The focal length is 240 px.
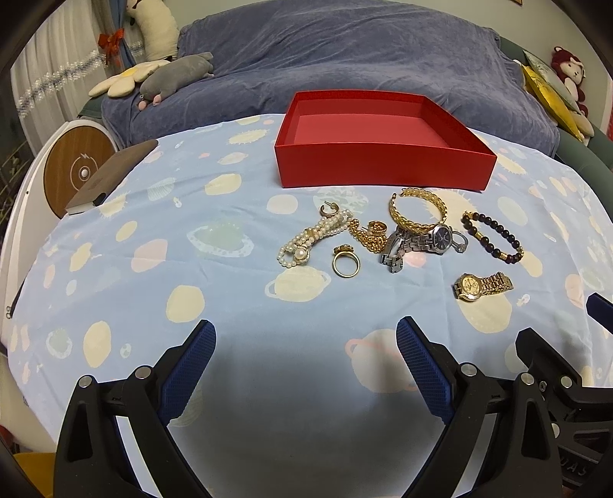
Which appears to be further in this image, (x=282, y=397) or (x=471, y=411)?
(x=282, y=397)

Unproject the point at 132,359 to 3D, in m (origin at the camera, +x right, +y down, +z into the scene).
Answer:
(-0.134, 0.078, 0.132)

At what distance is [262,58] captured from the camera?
88.4 centimetres

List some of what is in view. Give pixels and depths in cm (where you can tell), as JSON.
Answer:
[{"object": "stone", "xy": [460, 242], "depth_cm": 18.0}, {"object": "woven gold bangle", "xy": [418, 211]}, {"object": "gold wristwatch", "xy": [481, 286], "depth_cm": 14.5}, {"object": "gold chain", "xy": [370, 236]}, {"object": "small gold ear cuff", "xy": [330, 210]}, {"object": "dark blue dial", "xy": [442, 238], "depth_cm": 17.1}]

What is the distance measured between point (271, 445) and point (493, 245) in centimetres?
23.1

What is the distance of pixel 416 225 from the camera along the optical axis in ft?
0.608

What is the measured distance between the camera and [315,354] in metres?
0.135

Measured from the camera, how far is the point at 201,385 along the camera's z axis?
12.4cm

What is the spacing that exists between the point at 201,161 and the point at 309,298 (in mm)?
271

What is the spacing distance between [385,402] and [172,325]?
0.153 meters

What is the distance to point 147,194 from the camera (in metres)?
0.267

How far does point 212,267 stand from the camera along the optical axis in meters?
0.182

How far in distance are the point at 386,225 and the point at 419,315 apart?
0.082 metres

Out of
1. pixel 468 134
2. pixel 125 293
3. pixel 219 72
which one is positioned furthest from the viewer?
pixel 219 72

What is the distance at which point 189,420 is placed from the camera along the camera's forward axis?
0.109 meters

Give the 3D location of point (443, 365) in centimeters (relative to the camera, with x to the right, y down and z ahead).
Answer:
(5.0, 4.0, 7.1)

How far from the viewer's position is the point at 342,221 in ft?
0.658

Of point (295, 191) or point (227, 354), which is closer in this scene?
point (227, 354)
